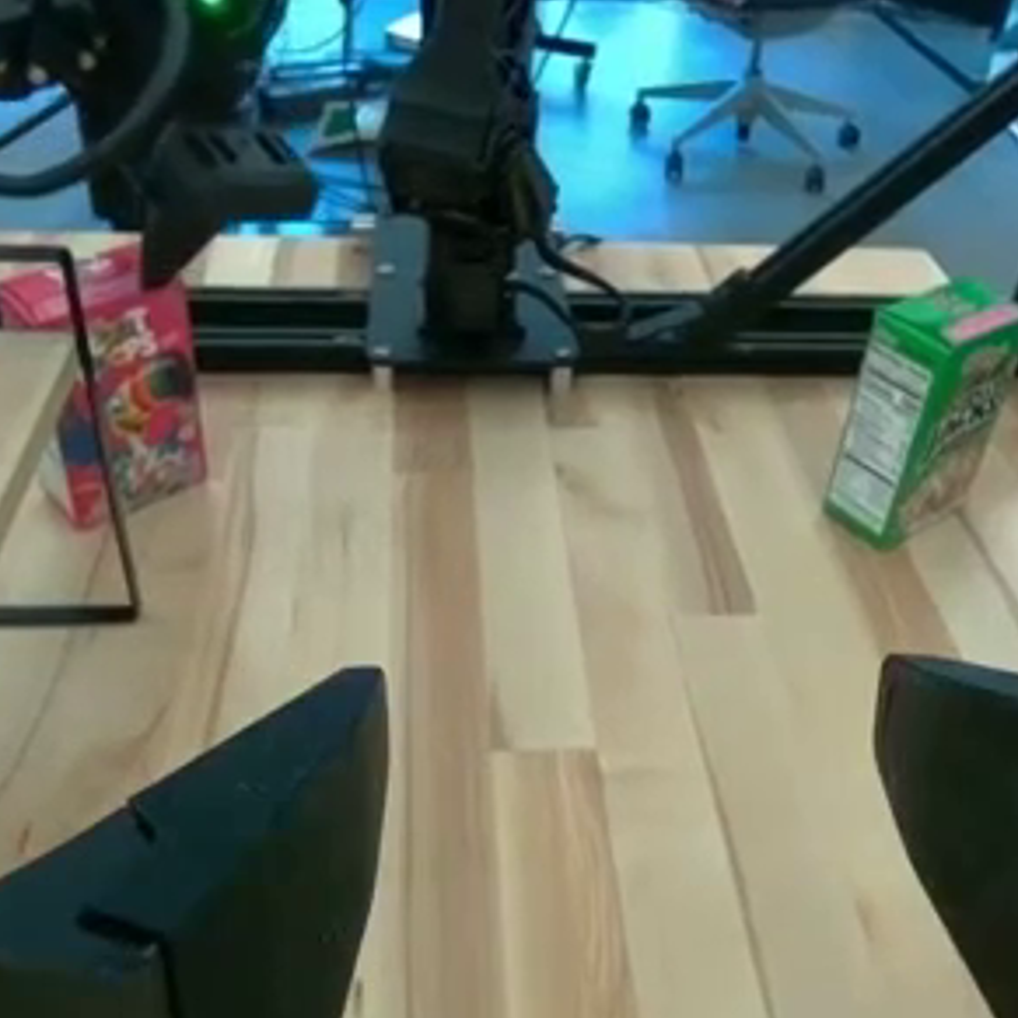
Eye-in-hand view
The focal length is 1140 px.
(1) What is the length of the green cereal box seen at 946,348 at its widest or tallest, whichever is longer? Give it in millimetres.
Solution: It measures roughly 136 mm.
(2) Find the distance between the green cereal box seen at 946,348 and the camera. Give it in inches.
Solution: The depth is 21 in.
